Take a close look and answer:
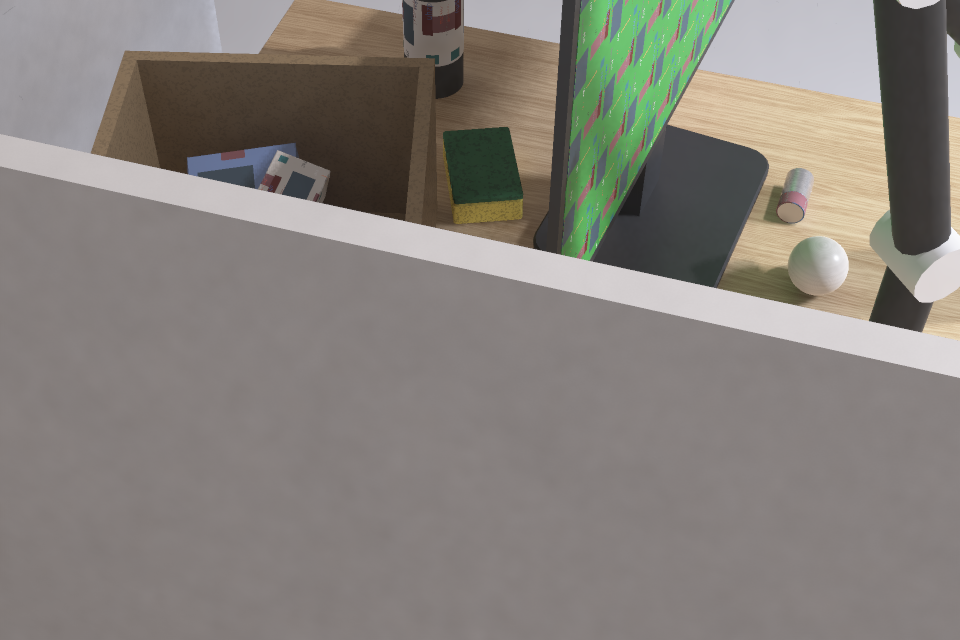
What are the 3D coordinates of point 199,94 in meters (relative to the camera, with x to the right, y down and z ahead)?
(-0.239, -0.192, 1.152)

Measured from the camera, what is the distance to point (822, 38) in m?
2.79

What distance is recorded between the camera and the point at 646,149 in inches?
44.04

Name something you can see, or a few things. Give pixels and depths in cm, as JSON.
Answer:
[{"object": "sponge", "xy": [482, 175], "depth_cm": 124.1}, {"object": "ball", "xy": [818, 265], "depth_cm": 115.1}]

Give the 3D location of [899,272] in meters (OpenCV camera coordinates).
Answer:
(0.310, -0.035, 1.002)

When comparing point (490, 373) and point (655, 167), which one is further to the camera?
point (655, 167)

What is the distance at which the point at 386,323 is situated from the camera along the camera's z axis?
610 millimetres

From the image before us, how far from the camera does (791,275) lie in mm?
1171

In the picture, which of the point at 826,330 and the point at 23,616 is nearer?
the point at 826,330

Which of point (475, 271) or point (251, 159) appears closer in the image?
point (475, 271)

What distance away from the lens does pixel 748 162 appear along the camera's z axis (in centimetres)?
129.0

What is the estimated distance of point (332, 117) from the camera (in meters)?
1.17

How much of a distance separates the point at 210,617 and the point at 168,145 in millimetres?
480

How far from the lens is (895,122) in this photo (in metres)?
0.88

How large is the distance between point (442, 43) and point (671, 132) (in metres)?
0.24

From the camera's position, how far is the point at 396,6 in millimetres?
2847

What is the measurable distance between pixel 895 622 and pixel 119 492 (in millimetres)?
438

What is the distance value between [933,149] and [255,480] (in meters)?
0.49
